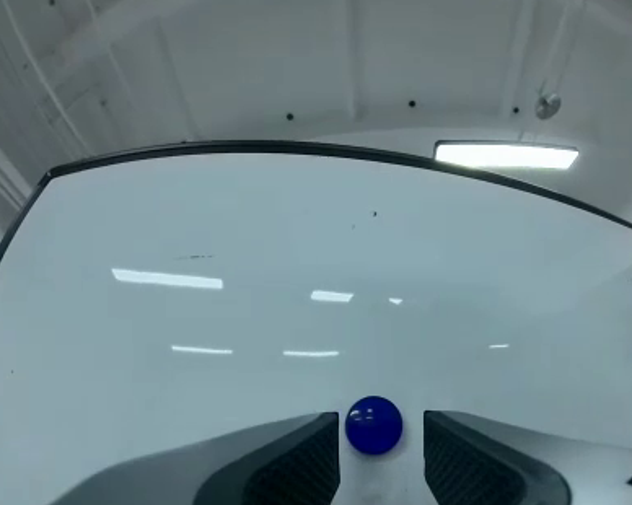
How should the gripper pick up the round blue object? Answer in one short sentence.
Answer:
Close both fingers evenly around its sides, then pull it straight away from the surface.
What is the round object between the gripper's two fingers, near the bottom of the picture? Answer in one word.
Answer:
Magnet
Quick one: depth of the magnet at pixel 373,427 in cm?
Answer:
10.2 centimeters
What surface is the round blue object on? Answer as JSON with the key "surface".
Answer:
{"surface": "whiteboard"}
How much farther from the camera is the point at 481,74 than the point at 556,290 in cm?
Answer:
147.1 centimeters
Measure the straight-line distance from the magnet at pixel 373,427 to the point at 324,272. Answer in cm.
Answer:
9.8 centimeters
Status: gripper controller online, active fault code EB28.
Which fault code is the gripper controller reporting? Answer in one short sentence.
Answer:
The gripper controller is reporting fault code EB28.
